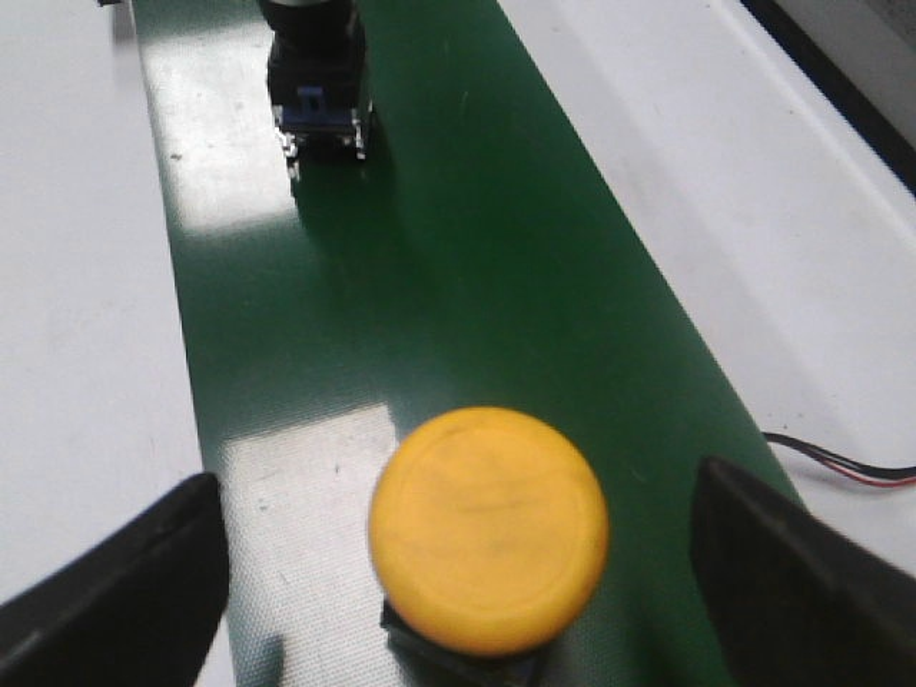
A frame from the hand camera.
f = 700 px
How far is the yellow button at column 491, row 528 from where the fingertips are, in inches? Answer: around 0.2 inches
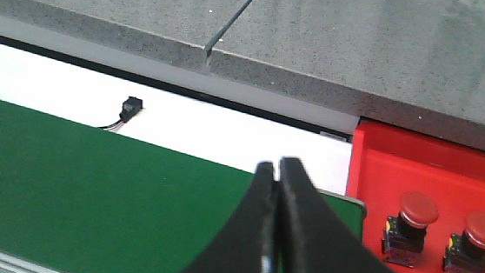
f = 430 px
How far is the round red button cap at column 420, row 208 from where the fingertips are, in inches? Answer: around 13.5 inches
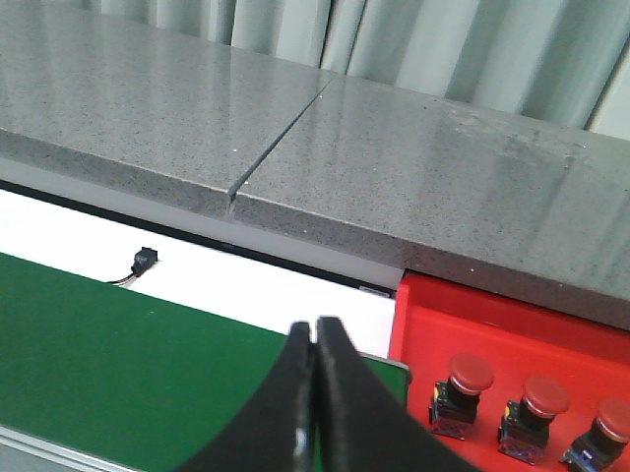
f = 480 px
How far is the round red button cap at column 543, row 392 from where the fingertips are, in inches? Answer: around 14.4 inches
